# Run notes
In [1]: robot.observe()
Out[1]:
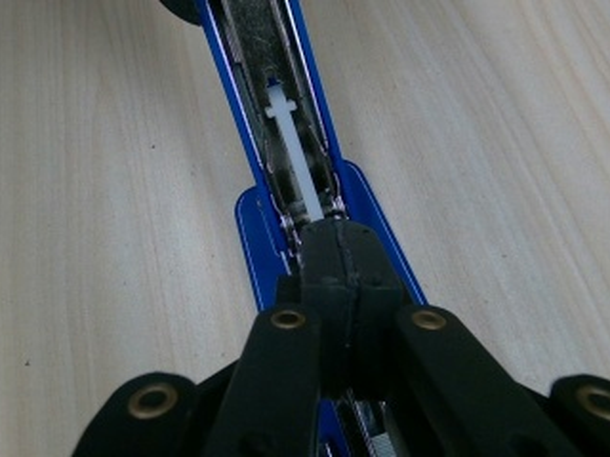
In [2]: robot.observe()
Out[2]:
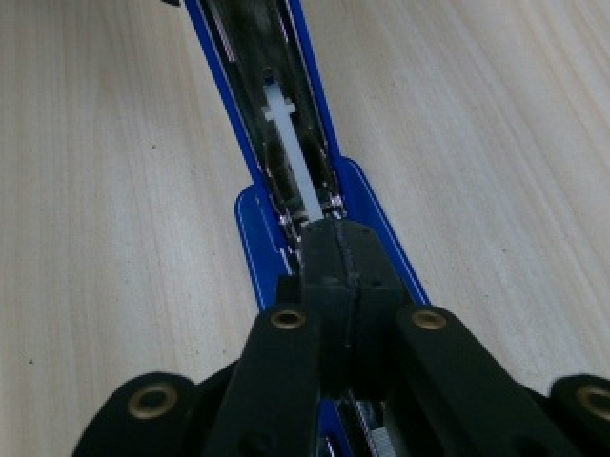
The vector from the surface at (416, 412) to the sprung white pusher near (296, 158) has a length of 5.6 cm.
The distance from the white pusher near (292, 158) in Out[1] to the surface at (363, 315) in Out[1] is 3.9 cm.
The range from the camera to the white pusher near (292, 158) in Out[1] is 9.4 cm.
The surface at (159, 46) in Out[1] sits 18.1 cm from the camera.
